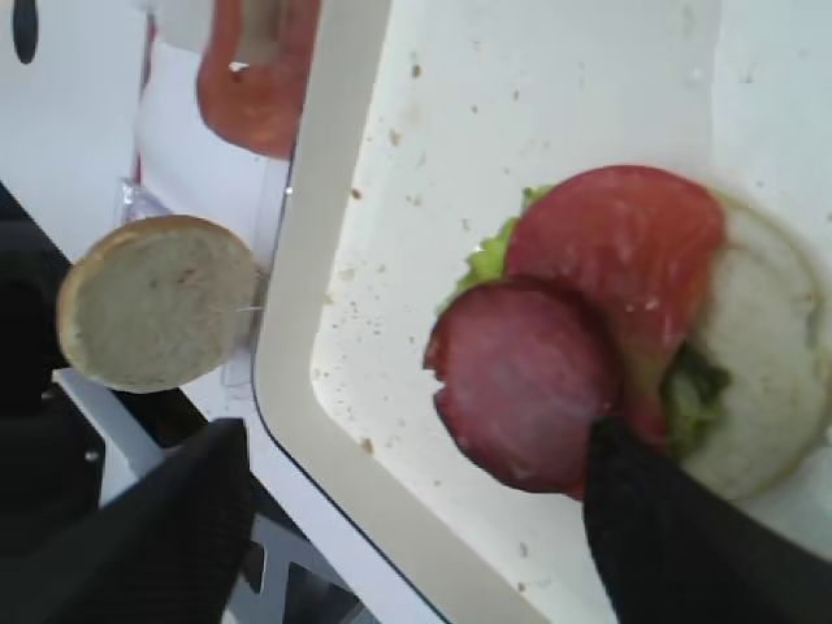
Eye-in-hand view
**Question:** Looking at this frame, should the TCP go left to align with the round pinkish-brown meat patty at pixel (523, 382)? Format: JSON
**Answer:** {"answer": false}

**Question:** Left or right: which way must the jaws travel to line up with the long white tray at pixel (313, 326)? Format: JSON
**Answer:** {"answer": "left"}

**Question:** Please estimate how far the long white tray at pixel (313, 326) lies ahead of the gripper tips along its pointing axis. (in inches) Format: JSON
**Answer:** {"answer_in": 6}

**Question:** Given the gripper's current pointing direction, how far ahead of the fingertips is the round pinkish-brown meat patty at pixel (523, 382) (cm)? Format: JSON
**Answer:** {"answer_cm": 4}

